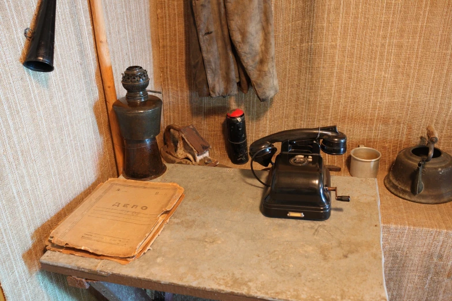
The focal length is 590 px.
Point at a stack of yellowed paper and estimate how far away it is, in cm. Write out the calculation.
Position in the image: (117, 220)
Edge pixels: (48, 249), (183, 191)
Apparent size = √((183 - 48)² + (249 - 191)²) = 147 px
Physical size ≈ 36.9 cm
Depth = focal length · physical size / apparent size = 590 · 36.9 / 147 = 148.1 cm
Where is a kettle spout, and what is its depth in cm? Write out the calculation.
Position in the image: (418, 180)
Edge pixels: (415, 195), (421, 161)
Apparent size = √((421 - 415)² + (195 - 161)²) = 35 px
Physical size ≈ 10.6 cm
Depth = focal length · physical size / apparent size = 590 · 10.6 / 35 = 178.7 cm
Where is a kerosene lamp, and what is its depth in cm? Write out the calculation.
Position in the image: (139, 125)
Edge pixels: (134, 66), (144, 180)
Apparent size = √((144 - 134)² + (180 - 66)²) = 114 px
Physical size ≈ 31.4 cm
Depth = focal length · physical size / apparent size = 590 · 31.4 / 114 = 162.5 cm
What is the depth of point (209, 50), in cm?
186.1
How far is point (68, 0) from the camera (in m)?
1.50
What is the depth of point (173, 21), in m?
1.98
